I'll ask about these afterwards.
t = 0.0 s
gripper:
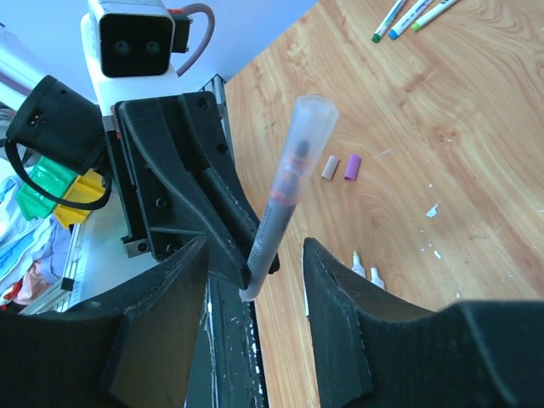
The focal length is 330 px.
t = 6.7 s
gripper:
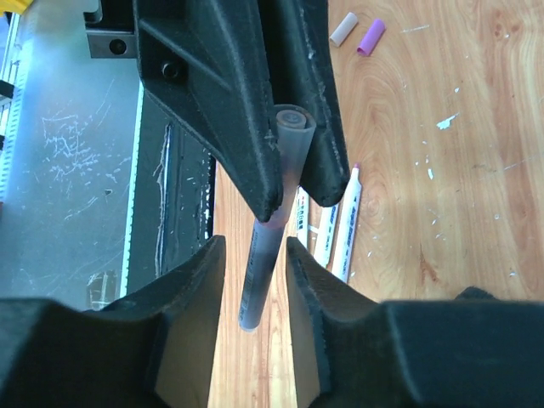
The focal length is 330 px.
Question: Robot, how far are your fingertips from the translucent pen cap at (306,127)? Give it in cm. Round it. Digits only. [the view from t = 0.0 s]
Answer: 7

